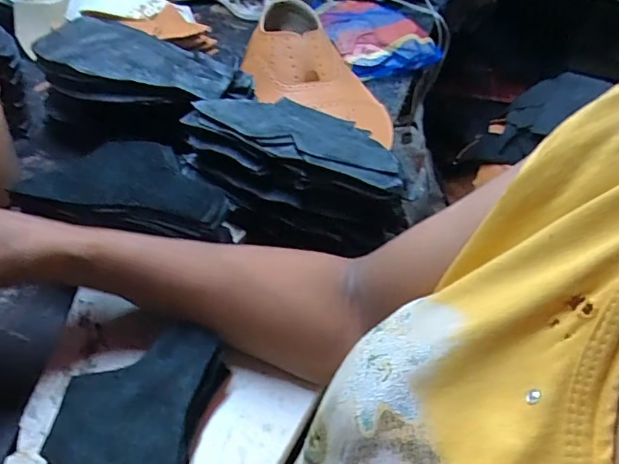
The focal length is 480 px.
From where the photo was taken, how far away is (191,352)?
32.6 centimetres

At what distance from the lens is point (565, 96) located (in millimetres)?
1025

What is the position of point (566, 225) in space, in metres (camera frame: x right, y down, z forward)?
(0.102, -0.003, 0.201)

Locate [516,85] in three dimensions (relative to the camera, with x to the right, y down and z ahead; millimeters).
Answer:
(716, -510, 1741)

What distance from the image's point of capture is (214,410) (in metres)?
0.33

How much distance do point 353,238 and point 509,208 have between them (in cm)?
19.5

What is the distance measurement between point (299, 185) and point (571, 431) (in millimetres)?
281

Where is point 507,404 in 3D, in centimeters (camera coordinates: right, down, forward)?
(7.2, 6.3, 18.2)

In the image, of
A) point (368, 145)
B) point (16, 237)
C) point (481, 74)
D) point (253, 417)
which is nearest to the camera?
point (16, 237)

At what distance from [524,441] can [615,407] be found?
3.1cm

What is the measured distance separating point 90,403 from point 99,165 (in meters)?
0.19

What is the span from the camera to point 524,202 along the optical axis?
0.764 ft

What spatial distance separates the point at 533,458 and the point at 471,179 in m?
0.96

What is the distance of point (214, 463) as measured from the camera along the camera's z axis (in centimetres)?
30.5

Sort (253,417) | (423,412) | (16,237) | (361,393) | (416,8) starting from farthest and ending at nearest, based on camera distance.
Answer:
(416,8)
(253,417)
(16,237)
(361,393)
(423,412)

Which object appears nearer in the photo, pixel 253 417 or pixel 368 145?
pixel 253 417

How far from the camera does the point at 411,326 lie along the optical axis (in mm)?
227

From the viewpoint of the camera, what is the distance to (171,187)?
1.240 ft

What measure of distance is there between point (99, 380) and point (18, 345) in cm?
11.8

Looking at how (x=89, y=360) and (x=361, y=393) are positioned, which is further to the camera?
(x=89, y=360)

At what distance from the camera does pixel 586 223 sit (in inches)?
7.75

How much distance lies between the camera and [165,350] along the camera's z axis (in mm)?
325

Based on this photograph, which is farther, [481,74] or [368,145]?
[481,74]
